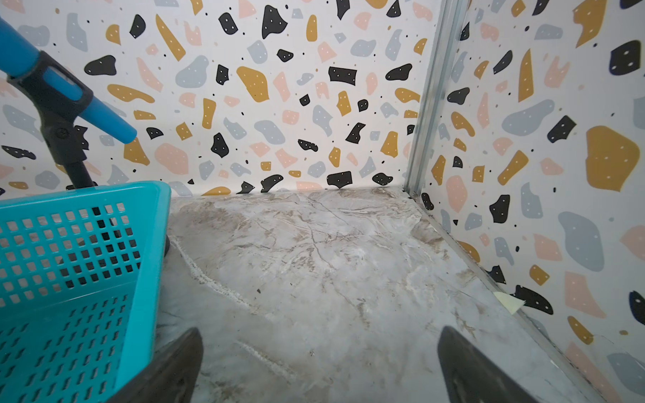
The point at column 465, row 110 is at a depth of 40.8 centimeters.
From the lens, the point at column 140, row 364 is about 11.0 centimeters away.
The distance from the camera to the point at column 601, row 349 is 24.1 centimeters.
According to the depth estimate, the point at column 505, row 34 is 33.9 centimeters from the camera.
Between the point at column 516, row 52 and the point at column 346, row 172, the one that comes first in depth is the point at column 516, row 52.
